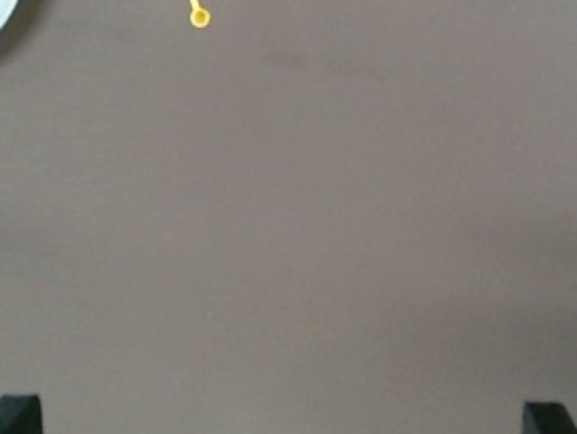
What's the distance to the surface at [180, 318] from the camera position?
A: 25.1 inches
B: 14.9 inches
A: 25.1 inches
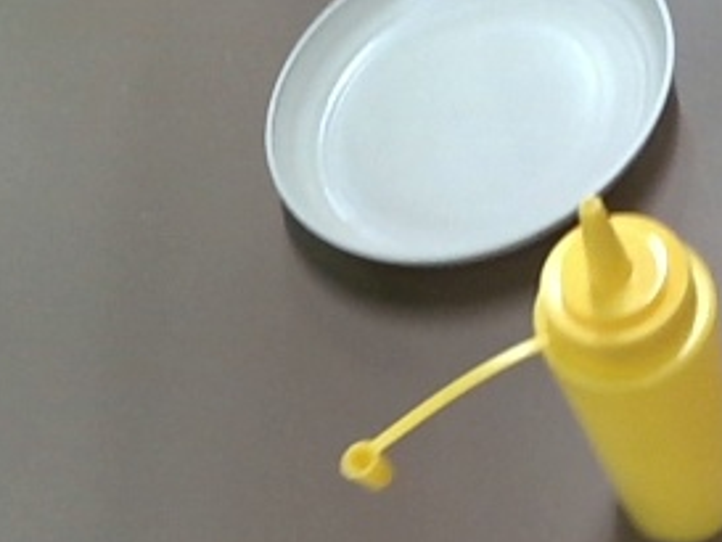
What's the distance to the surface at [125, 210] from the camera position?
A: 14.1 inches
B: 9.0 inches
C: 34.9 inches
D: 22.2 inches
D: 22.2 inches
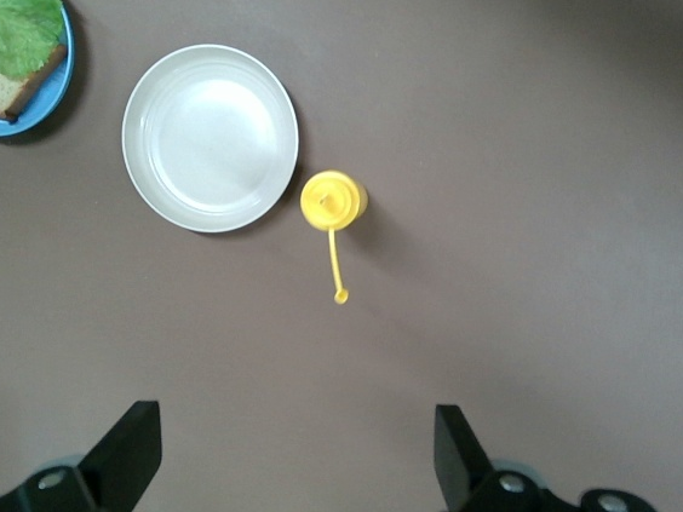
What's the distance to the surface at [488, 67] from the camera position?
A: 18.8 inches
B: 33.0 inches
A: 18.8 inches
